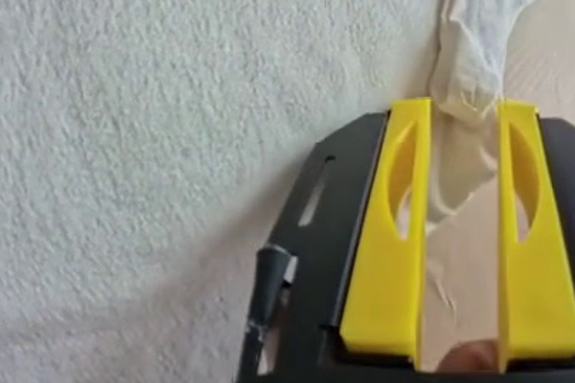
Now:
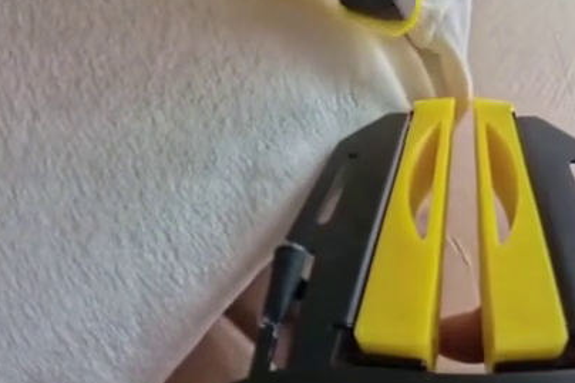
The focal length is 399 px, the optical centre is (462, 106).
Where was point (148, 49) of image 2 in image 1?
[222, 185]
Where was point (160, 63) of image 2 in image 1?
[232, 196]
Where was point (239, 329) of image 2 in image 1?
out of view
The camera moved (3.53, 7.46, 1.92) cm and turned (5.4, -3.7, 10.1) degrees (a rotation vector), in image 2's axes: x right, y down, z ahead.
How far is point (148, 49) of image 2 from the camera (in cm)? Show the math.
Same point in image 1: (222, 185)
Lens distortion: too large to triangulate
Depth by eye ≈ 11.1 cm
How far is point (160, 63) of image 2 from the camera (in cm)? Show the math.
Same point in image 1: (232, 196)
Lens distortion: too large to triangulate
Depth by eye ≈ 11.4 cm
